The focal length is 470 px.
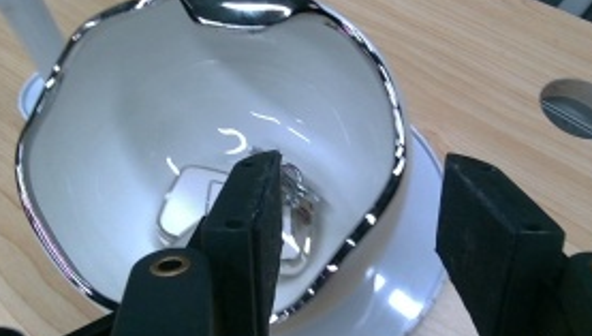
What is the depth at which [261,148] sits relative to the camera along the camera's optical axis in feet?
0.711

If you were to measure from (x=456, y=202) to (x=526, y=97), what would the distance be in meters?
0.227

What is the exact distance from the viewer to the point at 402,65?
11.90 inches

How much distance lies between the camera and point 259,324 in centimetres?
8.0

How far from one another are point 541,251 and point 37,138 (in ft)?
0.530

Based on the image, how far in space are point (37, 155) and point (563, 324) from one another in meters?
0.164

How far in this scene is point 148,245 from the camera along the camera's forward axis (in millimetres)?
195

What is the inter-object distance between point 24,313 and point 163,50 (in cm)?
13.8

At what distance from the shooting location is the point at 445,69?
11.76 inches

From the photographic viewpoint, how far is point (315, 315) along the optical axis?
0.493ft

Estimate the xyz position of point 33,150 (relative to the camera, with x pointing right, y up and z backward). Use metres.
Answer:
(-0.089, 0.006, -0.164)

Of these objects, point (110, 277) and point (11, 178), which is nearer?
point (110, 277)

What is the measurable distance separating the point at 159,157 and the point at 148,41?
0.055 metres

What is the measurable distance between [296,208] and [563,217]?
14.6 centimetres

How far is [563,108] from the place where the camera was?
0.290 metres

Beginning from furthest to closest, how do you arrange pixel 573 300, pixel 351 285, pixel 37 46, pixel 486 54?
1. pixel 486 54
2. pixel 37 46
3. pixel 351 285
4. pixel 573 300

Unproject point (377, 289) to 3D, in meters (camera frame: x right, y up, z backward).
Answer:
(0.036, -0.054, -0.204)

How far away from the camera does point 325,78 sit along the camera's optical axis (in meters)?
0.184

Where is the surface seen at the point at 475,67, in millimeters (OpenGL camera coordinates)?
(118, 66, -300)

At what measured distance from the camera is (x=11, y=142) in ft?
0.907

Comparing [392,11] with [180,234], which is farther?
[392,11]

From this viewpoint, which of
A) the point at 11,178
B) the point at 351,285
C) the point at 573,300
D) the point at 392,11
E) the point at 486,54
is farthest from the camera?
the point at 392,11

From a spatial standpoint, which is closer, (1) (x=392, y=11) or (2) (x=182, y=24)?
(2) (x=182, y=24)
